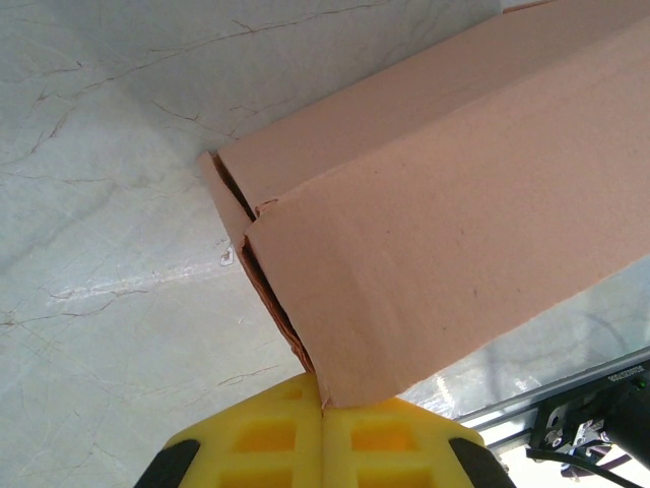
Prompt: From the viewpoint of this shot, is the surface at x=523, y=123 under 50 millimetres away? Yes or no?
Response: no

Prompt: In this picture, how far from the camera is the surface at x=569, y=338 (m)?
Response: 0.313

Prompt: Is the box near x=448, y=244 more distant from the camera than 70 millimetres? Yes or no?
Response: yes

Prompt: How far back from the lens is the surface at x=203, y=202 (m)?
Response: 0.167

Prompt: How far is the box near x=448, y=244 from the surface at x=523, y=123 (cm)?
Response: 3.8

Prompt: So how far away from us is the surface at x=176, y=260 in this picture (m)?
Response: 0.172

